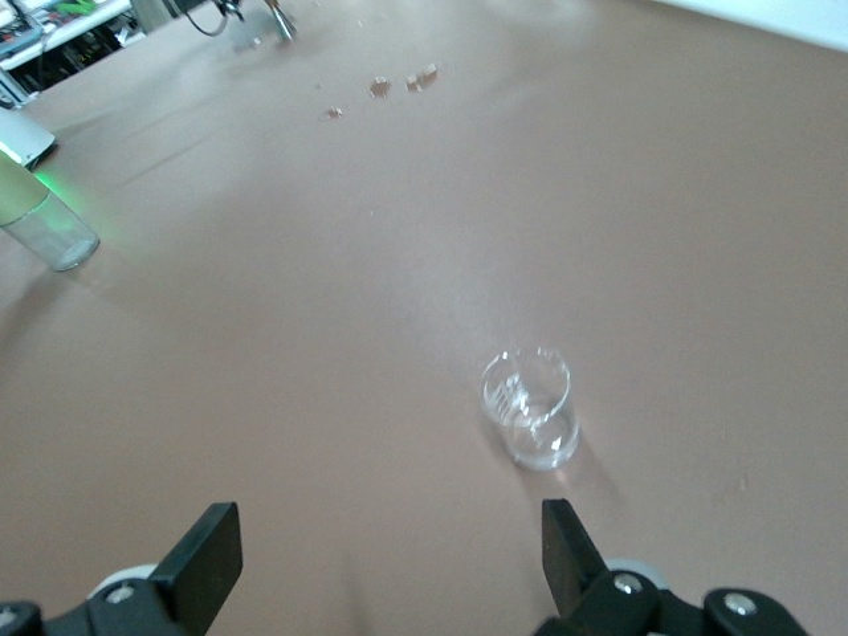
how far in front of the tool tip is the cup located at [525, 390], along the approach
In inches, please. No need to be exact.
About 6 in along the axis.
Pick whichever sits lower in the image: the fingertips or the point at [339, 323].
The fingertips are lower in the image.
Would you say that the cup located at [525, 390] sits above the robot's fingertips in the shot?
Yes.
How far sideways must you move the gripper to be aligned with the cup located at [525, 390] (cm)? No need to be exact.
Around 7 cm to the right.
